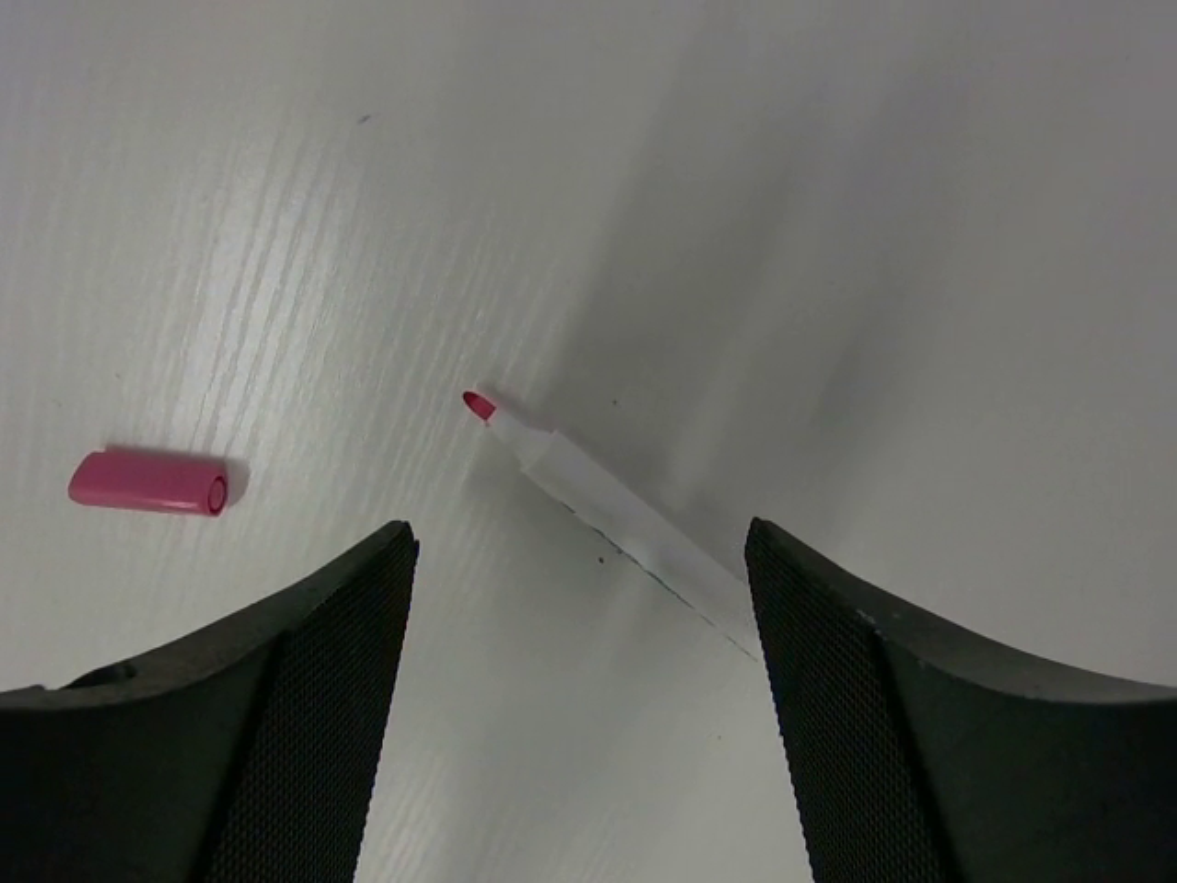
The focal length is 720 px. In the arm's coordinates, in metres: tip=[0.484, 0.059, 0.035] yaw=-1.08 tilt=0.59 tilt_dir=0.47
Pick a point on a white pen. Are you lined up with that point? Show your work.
White pen: pixel (565, 473)
Spot straight below the gripper: (575, 502)
Offset right in the picture ~ -0.003 m
Offset up in the picture ~ 0.007 m
Picture right, in the arm's axes = (cos(yaw), sin(yaw)) = (cos(-1.08), sin(-1.08)) = (0.471, -0.882)
Picture up, in the arm's axes = (-sin(yaw), cos(yaw)) = (0.882, 0.471)
Move = offset right * picture right + offset up * picture up = -0.003 * (0.471, -0.882) + 0.007 * (0.882, 0.471) = (0.005, 0.006) m
Goal = tip + move = (0.484, 0.059) + (0.005, 0.006) = (0.489, 0.065) m
Distance to move = sqrt(0.005**2 + 0.006**2) = 0.008 m
Lined up (within 0.02 m)? 0.008 < 0.02, so yes
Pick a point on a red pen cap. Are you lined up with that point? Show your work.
Red pen cap: pixel (116, 479)
Spot straight below the gripper: (575, 502)
Offset right in the picture ~ -0.106 m
Offset up in the picture ~ 0.008 m
Picture right, in the arm's axes = (cos(yaw), sin(yaw)) = (cos(-1.08), sin(-1.08)) = (0.471, -0.882)
Picture up, in the arm's axes = (-sin(yaw), cos(yaw)) = (0.882, 0.471)
Move = offset right * picture right + offset up * picture up = -0.106 * (0.471, -0.882) + 0.008 * (0.882, 0.471) = (-0.043, 0.097) m
Goal = tip + move = (0.484, 0.059) + (-0.043, 0.097) = (0.441, 0.156) m
Distance to move = sqrt((-0.043)**2 + 0.097**2) = 0.106 m
Lined up (within 0.02 m)? 0.106 >= 0.02, so no
